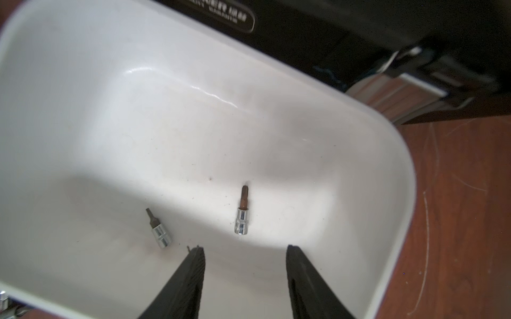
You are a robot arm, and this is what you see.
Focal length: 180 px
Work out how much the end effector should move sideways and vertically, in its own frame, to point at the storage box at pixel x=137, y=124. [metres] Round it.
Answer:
left by 0.09 metres and up by 0.04 metres
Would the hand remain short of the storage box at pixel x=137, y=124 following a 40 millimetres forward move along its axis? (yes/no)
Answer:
yes
